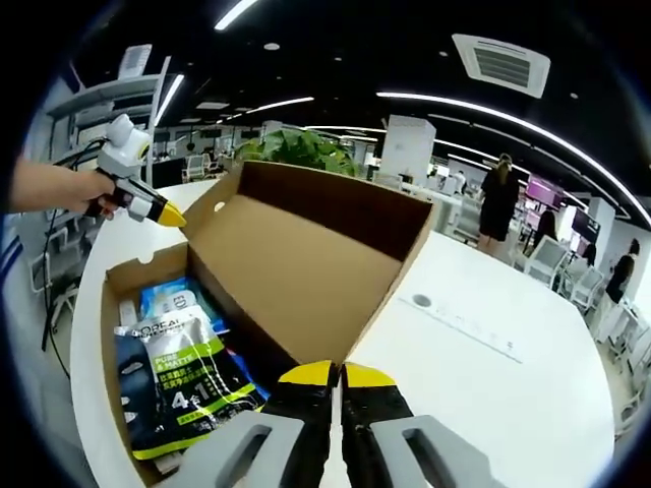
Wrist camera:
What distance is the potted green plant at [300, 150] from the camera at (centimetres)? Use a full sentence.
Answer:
The camera sees the potted green plant at [300, 150] at a depth of 50.0 centimetres.
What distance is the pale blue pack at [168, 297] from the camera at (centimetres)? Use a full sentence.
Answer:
The camera sees the pale blue pack at [168, 297] at a depth of 24.2 centimetres.
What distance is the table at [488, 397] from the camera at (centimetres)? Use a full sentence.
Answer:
The camera sees the table at [488, 397] at a depth of 19.9 centimetres.
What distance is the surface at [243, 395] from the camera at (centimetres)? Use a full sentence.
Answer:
The camera sees the surface at [243, 395] at a depth of 13.2 centimetres.
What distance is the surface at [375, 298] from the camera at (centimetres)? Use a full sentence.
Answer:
The camera sees the surface at [375, 298] at a depth of 17.0 centimetres.
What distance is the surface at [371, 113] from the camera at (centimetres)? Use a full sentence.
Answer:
The camera sees the surface at [371, 113] at a depth of 474.2 centimetres.
